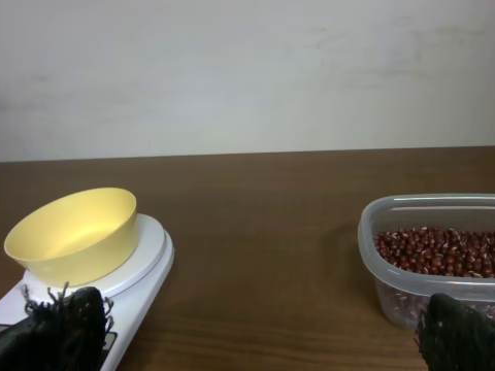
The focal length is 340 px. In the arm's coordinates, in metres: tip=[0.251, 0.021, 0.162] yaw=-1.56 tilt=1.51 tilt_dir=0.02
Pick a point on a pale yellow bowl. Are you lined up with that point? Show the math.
Pale yellow bowl: pixel (71, 241)
Spot straight below the gripper: below the image
Offset right in the image ≈ -0.234 m
Offset up in the image ≈ 0.226 m
Image right, in the arm's axes = (cos(yaw), sin(yaw)) = (cos(-1.56), sin(-1.56)) = (0.011, -1.000)
Image up, in the arm's axes = (-sin(yaw), cos(yaw)) = (1.000, 0.011)
Move = offset right · image right + offset up · image up = -0.234 · (0.011, -1.000) + 0.226 · (1.000, 0.011) = (0.223, 0.236) m
Target = tip + move = (0.251, 0.021) + (0.223, 0.236) = (0.474, 0.257) m
Length of the move = √(0.223² + 0.236²) = 0.325 m
Lined up (within 0.02 m)? 0.325 ≥ 0.02, so no
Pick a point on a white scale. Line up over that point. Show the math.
White scale: pixel (131, 284)
Spot straight below the gripper: below the image
Offset right in the image ≈ -0.147 m
Offset up in the image ≈ 0.167 m
Image right, in the arm's axes = (cos(yaw), sin(yaw)) = (cos(-1.56), sin(-1.56)) = (0.011, -1.000)
Image up, in the arm's axes = (-sin(yaw), cos(yaw)) = (1.000, 0.011)
Move = offset right · image right + offset up · image up = -0.147 · (0.011, -1.000) + 0.167 · (1.000, 0.011) = (0.165, 0.149) m
Target = tip + move = (0.251, 0.021) + (0.165, 0.149) = (0.416, 0.170) m
Length of the move = √(0.165² + 0.149²) = 0.222 m
Lined up already (within 0.02 m)? 0.222 ≥ 0.02, so no
